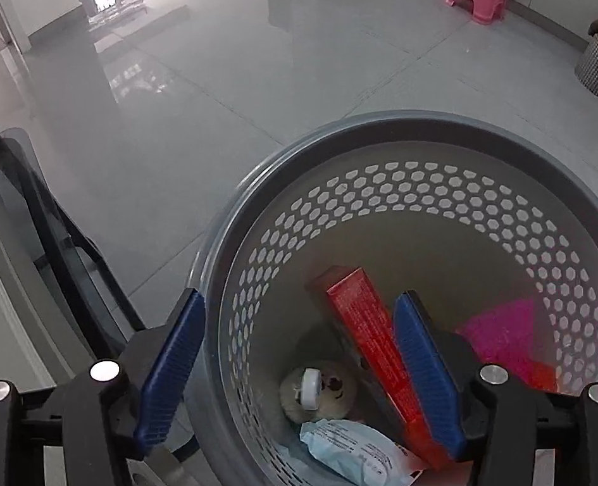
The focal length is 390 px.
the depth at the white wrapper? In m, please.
Close to 0.278m.

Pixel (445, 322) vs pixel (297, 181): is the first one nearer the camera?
Nope

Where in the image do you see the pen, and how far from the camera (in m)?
I can't spot any pen.

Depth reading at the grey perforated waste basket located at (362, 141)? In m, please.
Estimated at 0.232m.

